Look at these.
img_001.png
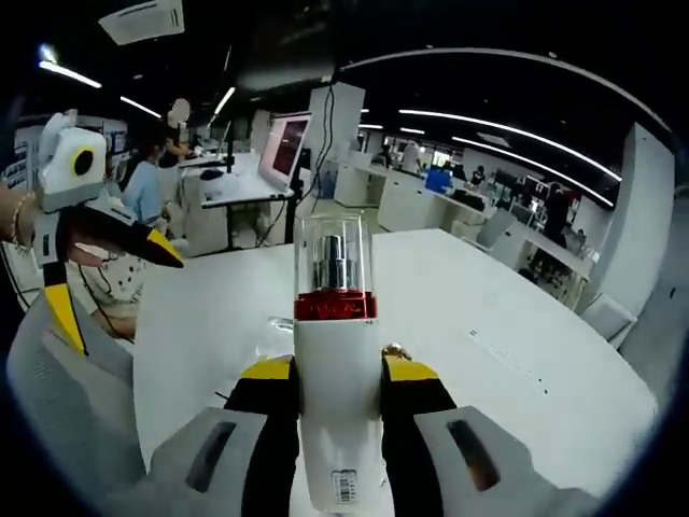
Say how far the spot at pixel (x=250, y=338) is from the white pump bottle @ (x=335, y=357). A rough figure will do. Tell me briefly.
It's about 29 centimeters.
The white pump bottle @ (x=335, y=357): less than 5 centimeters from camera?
No
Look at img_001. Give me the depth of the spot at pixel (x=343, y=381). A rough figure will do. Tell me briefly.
Maybe 9 centimeters.
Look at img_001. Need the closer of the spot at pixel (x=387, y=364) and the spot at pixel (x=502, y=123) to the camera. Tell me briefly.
The spot at pixel (x=387, y=364) is the nearer one.
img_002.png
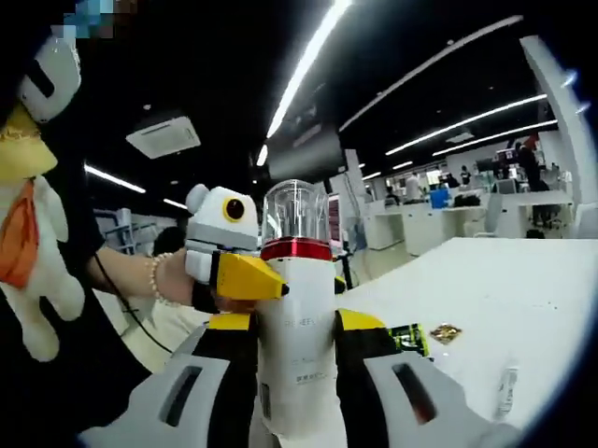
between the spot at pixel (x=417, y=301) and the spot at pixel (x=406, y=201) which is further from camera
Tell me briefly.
The farther one is the spot at pixel (x=406, y=201).
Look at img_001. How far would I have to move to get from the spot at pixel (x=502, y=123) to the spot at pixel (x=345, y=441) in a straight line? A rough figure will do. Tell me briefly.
548 centimeters
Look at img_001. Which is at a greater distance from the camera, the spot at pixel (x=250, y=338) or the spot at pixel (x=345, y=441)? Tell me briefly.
The more distant is the spot at pixel (x=250, y=338).
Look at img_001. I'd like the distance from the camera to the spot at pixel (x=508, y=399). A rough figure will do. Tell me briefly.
26 centimeters from the camera.
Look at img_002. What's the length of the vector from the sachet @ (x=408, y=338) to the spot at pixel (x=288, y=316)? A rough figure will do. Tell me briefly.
About 42 centimeters, straight-line.
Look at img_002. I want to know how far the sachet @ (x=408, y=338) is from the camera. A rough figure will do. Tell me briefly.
The depth is 34 centimeters.
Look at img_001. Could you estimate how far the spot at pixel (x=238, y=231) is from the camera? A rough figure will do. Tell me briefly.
Depth: 208 centimeters.
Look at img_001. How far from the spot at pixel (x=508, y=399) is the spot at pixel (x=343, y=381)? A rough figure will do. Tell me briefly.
39 centimeters
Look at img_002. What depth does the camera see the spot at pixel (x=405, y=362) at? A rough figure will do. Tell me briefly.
Approximately 5 centimeters.
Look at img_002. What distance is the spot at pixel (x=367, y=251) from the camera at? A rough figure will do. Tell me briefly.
Approximately 390 centimeters.
